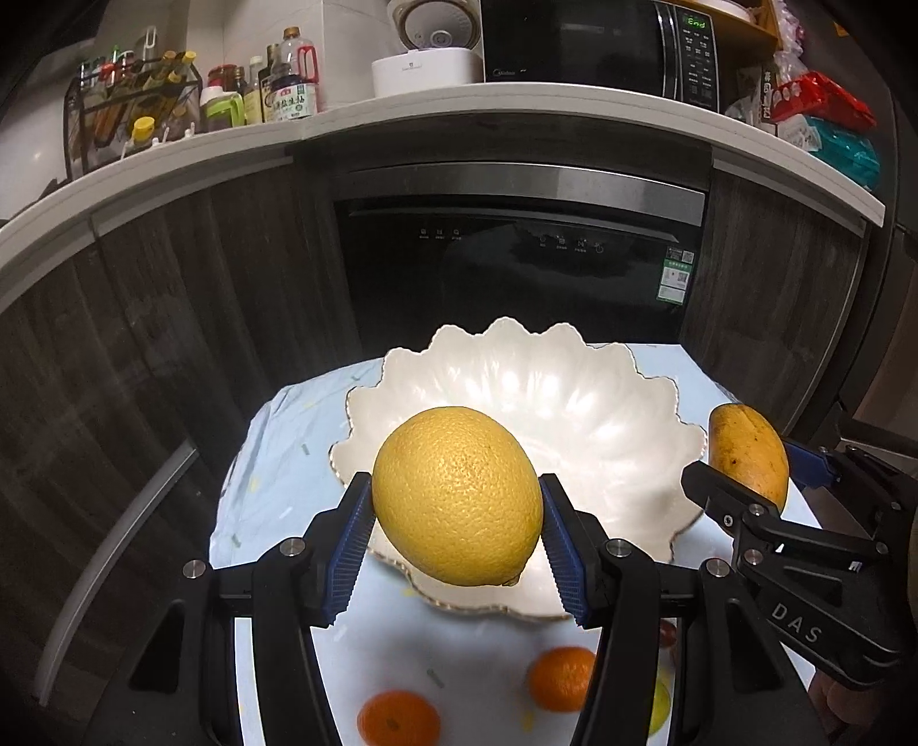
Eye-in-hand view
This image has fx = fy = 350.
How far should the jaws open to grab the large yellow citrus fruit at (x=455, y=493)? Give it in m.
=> The large yellow citrus fruit at (x=455, y=493): about 0.050 m.
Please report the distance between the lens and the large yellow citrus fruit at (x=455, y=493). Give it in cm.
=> It's 8.9 cm away.
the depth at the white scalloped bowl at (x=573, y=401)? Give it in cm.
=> Around 33.7 cm.
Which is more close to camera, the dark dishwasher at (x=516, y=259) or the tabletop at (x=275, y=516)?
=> Should be the tabletop.
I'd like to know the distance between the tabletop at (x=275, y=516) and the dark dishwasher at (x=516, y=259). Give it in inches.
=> About 18.1 in apart.
